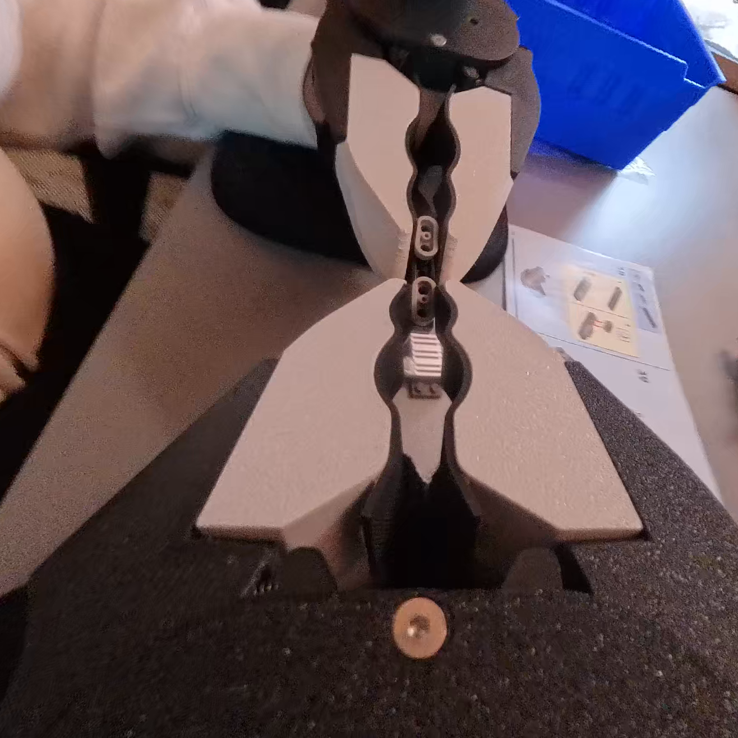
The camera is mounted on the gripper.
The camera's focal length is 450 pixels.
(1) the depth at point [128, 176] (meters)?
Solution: Roughly 0.381 m.
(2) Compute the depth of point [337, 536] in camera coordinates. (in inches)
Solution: Somewhere near 2.9 in.
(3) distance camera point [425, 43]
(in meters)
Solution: About 0.159 m.
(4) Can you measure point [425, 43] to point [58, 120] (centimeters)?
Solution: Approximately 22.4 cm.
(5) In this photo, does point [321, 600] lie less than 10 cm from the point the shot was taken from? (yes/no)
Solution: Yes
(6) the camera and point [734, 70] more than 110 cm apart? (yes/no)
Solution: No
